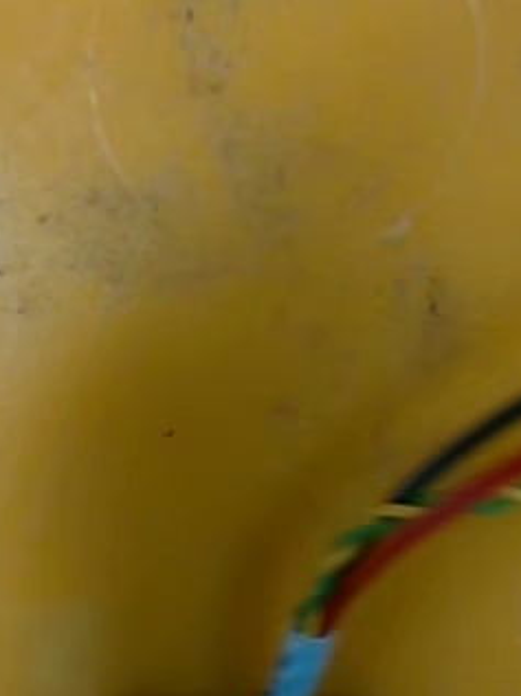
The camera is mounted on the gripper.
Tell me if pixel [154, 552] is beyond 20 cm from the camera.
No

Tell me if pixel [425, 260] is beyond 3.5 cm from the camera.
Yes

Tell me if pixel [420, 200] is beyond 4 cm from the camera.
Yes

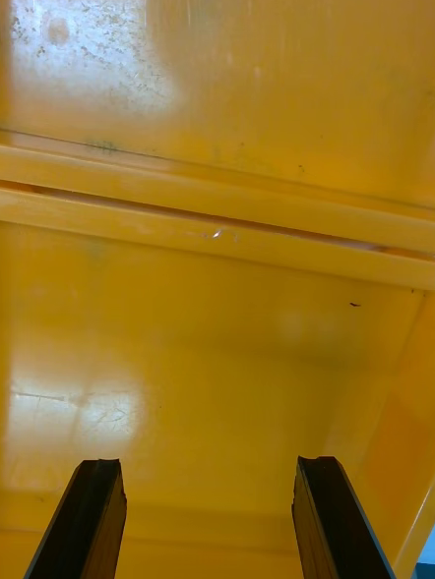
Tell me if pixel [244, 3] is beyond 10 cm from the camera.
Yes

Tell me if pixel [306, 188] is beyond 50 cm from the camera.
No

Tell me if pixel [320, 192] is beyond 13 cm from the camera.
Yes

